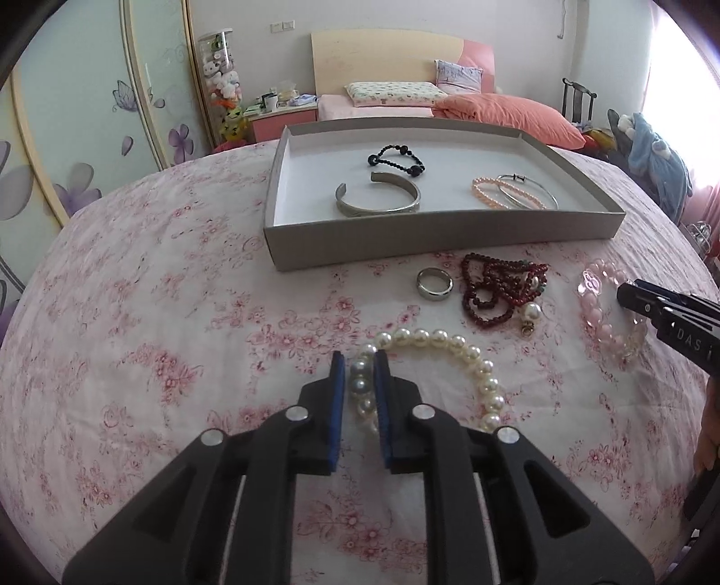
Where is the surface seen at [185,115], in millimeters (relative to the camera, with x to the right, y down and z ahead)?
(-1141, -1170, 1262)

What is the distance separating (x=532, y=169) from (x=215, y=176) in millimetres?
385

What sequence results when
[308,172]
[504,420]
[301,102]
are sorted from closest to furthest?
1. [504,420]
2. [308,172]
3. [301,102]

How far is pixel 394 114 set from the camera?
131.1cm

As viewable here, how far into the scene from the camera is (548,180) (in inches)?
10.12

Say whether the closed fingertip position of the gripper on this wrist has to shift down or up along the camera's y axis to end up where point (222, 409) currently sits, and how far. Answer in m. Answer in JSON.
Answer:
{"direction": "down", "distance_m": 0.020}

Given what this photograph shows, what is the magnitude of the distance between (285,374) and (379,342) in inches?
1.90

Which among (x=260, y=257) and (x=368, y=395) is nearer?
(x=368, y=395)

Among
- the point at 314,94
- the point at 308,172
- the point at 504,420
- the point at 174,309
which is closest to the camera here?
the point at 504,420

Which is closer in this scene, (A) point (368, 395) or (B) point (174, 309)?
(A) point (368, 395)

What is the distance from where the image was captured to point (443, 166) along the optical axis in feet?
0.842

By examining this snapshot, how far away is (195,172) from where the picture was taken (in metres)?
0.286

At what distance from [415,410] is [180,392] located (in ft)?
0.388

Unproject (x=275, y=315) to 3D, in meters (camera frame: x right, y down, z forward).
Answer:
(-0.046, 0.012, 0.148)

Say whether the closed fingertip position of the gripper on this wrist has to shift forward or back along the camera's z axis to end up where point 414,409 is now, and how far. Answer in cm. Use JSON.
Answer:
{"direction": "back", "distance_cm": 5.3}

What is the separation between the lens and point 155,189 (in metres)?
0.273

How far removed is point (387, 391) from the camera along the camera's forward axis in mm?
91

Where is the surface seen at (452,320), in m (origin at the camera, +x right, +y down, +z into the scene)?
(0.050, 0.014, 0.143)

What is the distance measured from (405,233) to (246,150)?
0.934ft

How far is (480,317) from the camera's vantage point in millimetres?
142

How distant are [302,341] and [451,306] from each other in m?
0.083

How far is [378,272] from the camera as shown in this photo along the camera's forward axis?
0.544 feet

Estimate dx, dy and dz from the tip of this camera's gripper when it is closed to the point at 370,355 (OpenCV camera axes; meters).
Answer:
(0.006, -0.005, 0.000)

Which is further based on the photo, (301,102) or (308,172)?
(301,102)

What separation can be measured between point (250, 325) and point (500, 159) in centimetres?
32.7

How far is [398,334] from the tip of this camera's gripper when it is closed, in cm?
2.5

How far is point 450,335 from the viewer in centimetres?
13.6
